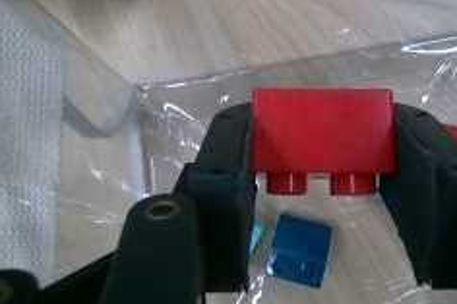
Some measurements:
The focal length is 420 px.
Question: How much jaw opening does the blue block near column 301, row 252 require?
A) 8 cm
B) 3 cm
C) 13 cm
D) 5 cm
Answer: B

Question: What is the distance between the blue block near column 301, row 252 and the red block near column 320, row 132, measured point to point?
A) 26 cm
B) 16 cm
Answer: B

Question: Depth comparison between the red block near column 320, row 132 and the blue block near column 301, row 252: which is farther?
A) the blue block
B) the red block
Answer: A

